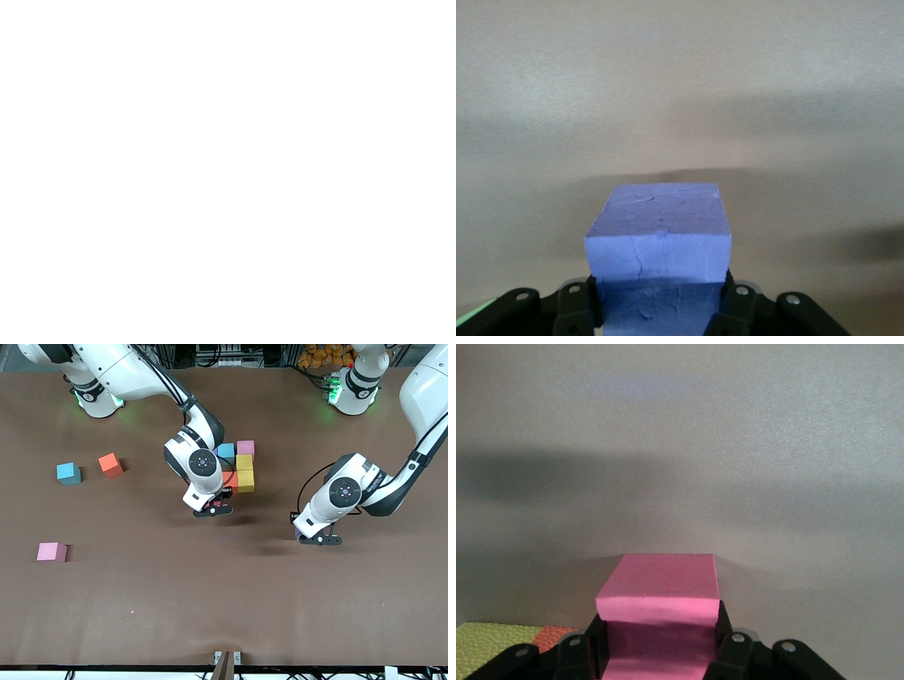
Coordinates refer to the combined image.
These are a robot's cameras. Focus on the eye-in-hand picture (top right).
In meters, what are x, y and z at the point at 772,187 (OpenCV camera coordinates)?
(0.073, 0.013, 0.219)

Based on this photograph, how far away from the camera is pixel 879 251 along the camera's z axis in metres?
0.235

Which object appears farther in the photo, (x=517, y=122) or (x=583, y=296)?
(x=517, y=122)

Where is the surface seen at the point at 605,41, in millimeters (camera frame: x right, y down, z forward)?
(-55, -92, 192)

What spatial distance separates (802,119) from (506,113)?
22.5cm

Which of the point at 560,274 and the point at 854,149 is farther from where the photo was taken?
the point at 560,274

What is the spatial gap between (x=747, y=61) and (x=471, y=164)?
0.227m

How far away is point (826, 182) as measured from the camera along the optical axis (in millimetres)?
219

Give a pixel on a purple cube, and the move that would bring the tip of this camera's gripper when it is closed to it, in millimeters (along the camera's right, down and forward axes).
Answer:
(657, 234), offset (0, -36, -55)

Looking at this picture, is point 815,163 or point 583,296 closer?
point 583,296

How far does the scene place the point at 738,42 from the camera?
0.192 metres

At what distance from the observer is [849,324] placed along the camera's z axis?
10.00 inches

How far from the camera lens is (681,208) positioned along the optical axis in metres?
0.131

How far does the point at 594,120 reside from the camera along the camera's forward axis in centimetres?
20.5

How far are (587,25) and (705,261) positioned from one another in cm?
17.6

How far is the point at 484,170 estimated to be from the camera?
0.704 ft

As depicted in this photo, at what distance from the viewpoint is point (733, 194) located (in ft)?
0.724

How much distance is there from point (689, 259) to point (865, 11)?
20.7cm
